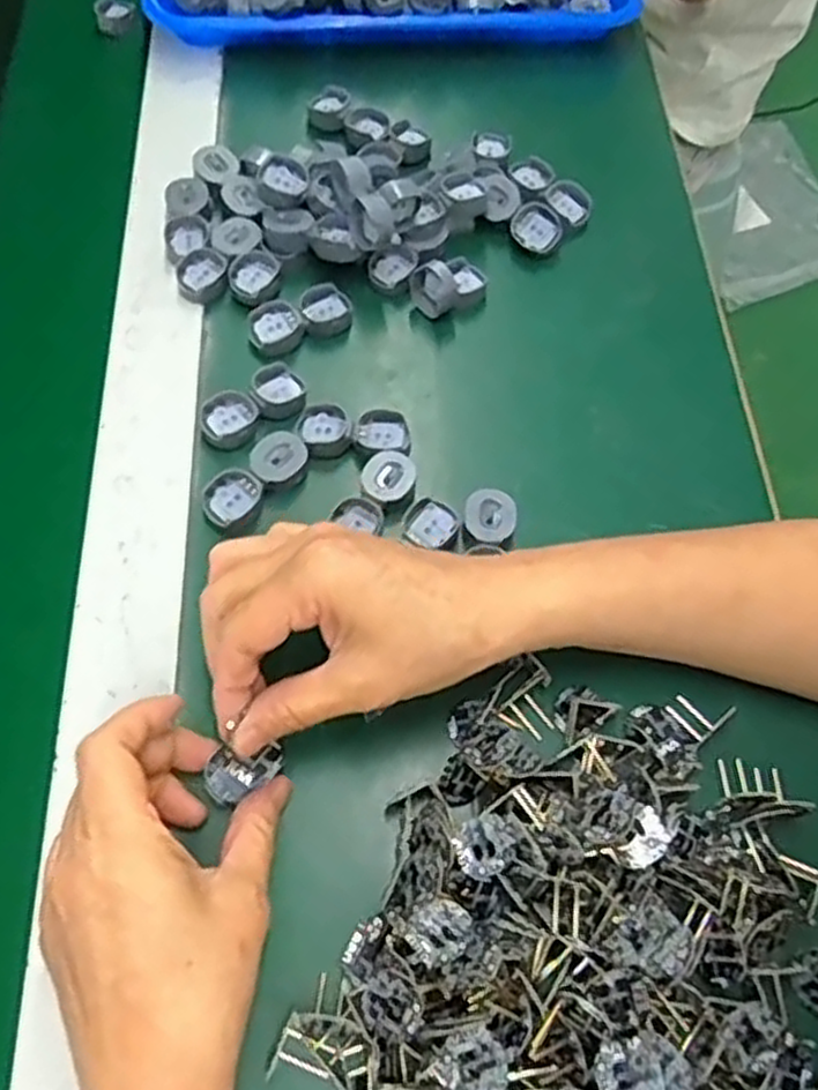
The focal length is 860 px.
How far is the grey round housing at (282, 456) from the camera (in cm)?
42.9
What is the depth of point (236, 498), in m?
0.42
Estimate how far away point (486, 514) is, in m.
0.41
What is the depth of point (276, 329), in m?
0.47
